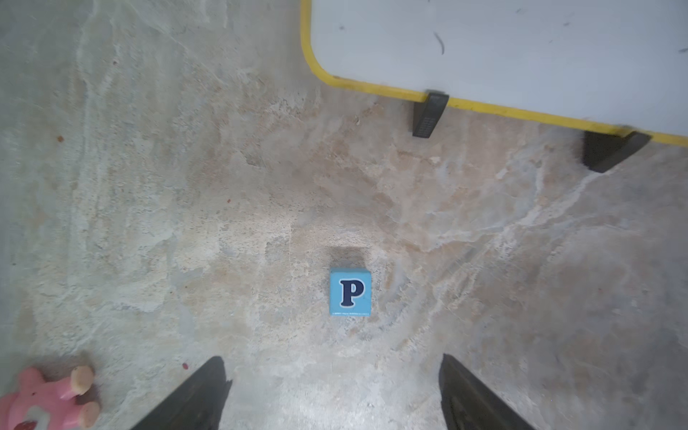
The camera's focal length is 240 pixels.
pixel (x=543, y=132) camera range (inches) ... 7.5
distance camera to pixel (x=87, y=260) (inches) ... 6.4
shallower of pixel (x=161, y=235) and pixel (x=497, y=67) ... pixel (x=497, y=67)
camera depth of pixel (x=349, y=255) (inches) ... 7.0
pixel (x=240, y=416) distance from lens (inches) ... 6.5
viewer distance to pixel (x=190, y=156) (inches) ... 6.7
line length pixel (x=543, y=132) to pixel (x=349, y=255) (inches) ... 6.7
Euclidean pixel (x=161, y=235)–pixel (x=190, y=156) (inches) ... 2.2
